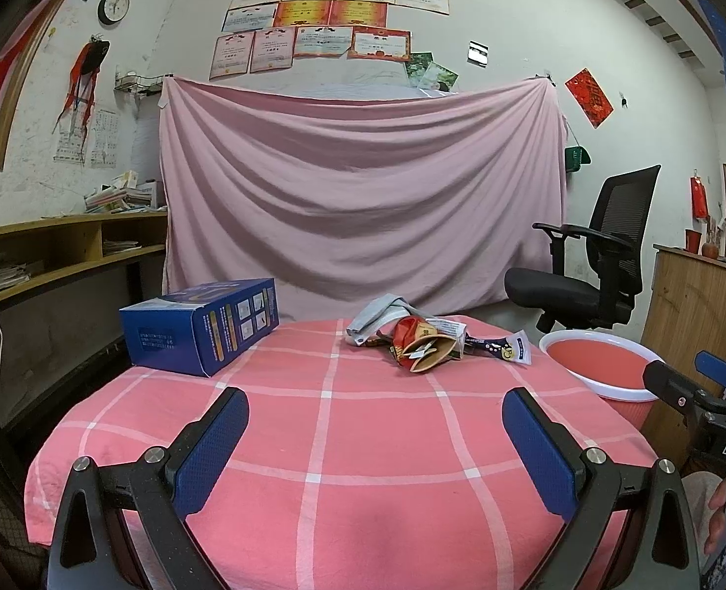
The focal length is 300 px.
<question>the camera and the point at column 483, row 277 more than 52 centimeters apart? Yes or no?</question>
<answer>Yes</answer>
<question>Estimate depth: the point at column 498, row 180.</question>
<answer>I'd say 117.2 centimeters.</answer>
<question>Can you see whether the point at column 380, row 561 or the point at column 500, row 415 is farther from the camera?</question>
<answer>The point at column 500, row 415 is more distant.</answer>
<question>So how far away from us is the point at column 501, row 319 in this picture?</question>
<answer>Somewhere near 136.2 centimeters.</answer>
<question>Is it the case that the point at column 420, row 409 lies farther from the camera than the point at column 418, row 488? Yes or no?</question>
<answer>Yes</answer>
